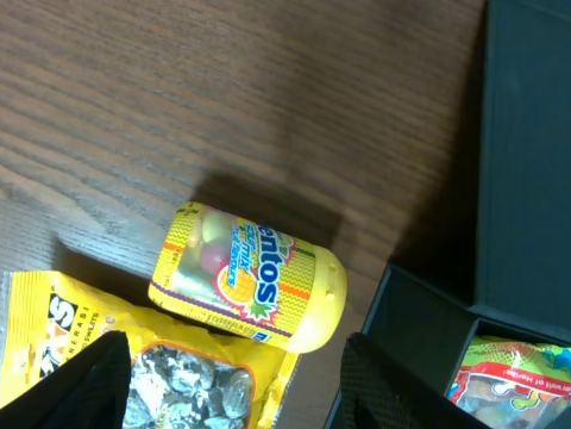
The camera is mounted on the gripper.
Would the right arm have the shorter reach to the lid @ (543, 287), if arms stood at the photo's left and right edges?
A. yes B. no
A

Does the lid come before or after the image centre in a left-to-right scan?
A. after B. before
A

